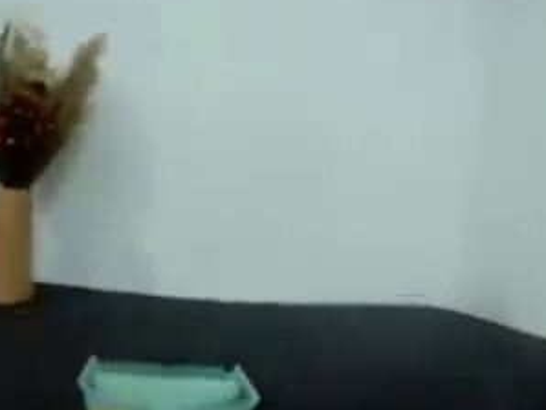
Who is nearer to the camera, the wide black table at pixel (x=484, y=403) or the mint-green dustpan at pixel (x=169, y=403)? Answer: the mint-green dustpan
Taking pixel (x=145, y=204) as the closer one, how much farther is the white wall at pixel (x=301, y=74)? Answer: 4.0 inches
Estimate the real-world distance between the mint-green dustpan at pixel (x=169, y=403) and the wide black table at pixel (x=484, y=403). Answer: 12.3 inches
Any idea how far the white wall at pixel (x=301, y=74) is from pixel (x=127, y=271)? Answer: 18.7 inches
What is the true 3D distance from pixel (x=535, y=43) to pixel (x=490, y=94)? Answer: 7.6 inches
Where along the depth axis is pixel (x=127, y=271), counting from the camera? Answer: 23.7 inches
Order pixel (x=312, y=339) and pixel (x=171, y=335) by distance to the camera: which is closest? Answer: pixel (x=171, y=335)
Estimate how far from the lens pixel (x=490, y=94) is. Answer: 33.9 inches
